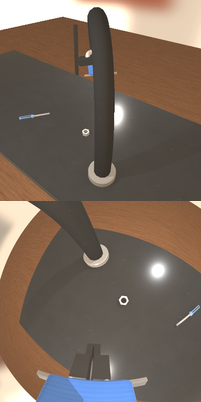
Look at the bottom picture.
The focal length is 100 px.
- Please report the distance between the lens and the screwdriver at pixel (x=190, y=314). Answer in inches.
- The screwdriver at pixel (x=190, y=314) appears at a camera distance of 8.5 inches.
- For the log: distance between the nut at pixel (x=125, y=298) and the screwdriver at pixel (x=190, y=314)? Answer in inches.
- The straight-line distance between the nut at pixel (x=125, y=298) and the screwdriver at pixel (x=190, y=314) is 9.4 inches.
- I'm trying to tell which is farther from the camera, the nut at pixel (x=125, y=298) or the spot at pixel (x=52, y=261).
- Between the nut at pixel (x=125, y=298) and the spot at pixel (x=52, y=261), the more distant from the lens is the spot at pixel (x=52, y=261).
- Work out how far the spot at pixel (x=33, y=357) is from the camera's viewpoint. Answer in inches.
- The image puts the spot at pixel (x=33, y=357) at a depth of 58.2 inches.
